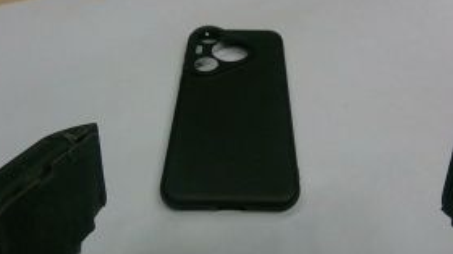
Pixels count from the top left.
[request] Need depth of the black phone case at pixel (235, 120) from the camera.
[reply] Estimated at 0.227 m.
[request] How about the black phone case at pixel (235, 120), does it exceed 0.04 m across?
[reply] yep
